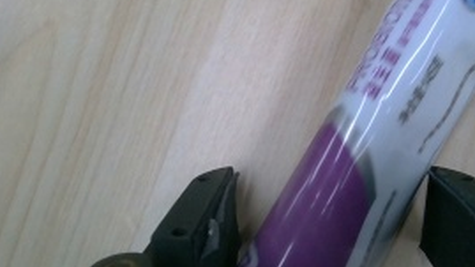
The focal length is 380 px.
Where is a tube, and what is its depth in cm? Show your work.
Position in the image: (459, 9)
Endpoints: (315, 136), (412, 195)
Size in pixels = √((412 − 315)² + (195 − 136)²) = 114 px
Actual size ≈ 2.5 cm
Depth = focal length × actual size / size in pixels = 380 × 2.5 / 114 = 8.3 cm
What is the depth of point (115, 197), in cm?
11.0
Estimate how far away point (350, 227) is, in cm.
7.9
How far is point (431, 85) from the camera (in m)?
0.079
